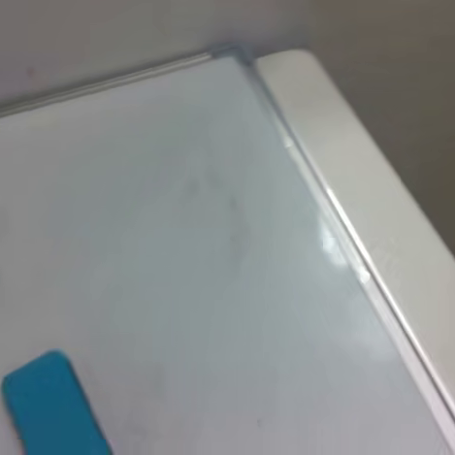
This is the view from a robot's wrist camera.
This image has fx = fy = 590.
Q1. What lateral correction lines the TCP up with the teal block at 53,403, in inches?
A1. left 4.3 in

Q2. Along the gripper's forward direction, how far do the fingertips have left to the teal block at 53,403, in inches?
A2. 9.6 in

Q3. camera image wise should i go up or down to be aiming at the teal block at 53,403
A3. down

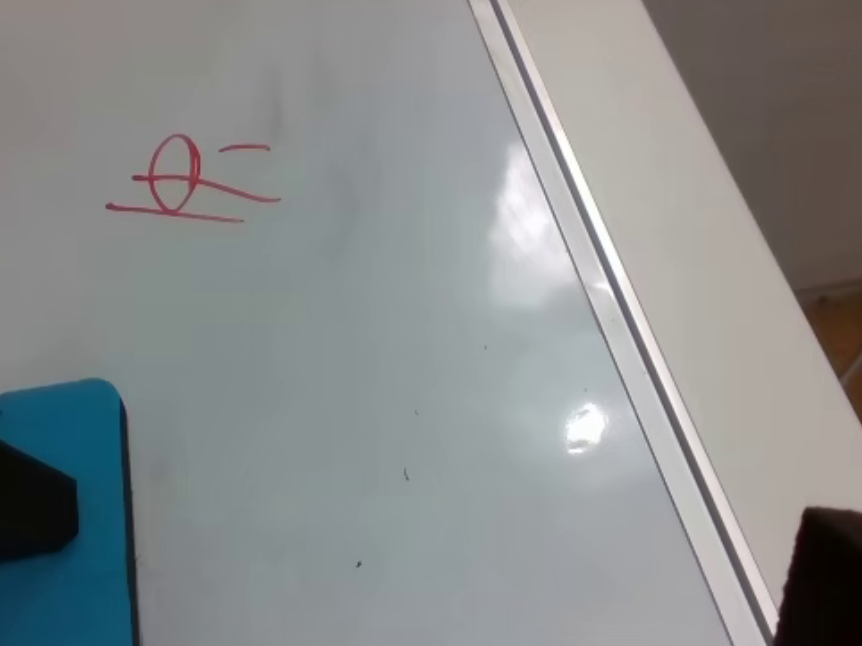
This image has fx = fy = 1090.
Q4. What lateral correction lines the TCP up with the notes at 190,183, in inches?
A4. left 1.7 in

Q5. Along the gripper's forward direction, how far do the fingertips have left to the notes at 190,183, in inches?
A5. 14.9 in

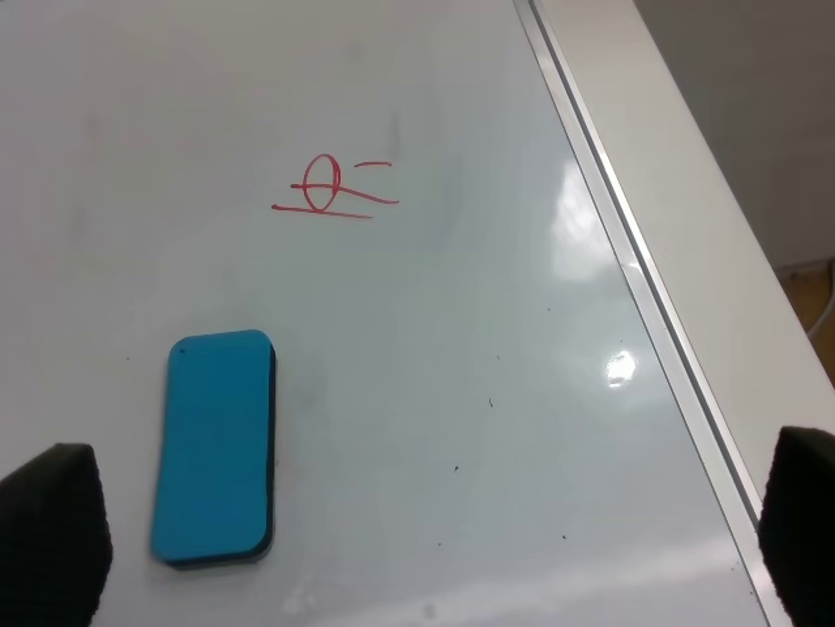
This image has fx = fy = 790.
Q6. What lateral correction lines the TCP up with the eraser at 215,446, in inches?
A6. left 3.6 in

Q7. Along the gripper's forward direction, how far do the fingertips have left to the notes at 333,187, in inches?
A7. 15.0 in

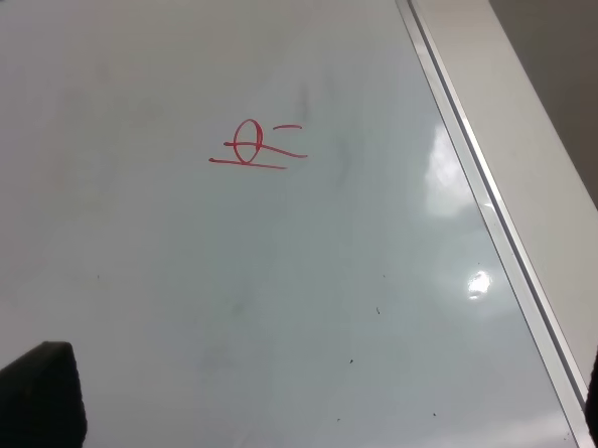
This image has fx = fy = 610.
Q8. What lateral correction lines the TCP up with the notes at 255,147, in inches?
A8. left 1.8 in

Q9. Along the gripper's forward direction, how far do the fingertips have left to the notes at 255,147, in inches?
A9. 14.9 in

